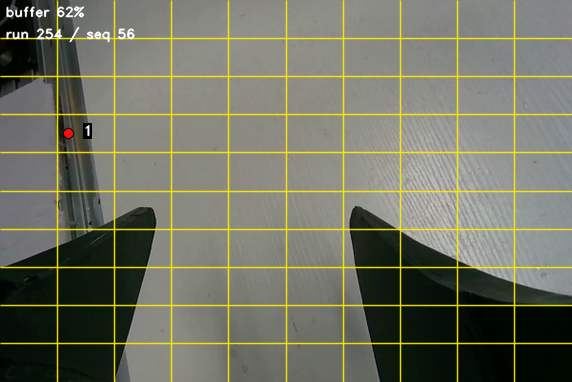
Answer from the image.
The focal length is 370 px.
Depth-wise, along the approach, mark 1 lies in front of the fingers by 218 mm.
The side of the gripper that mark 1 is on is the left.
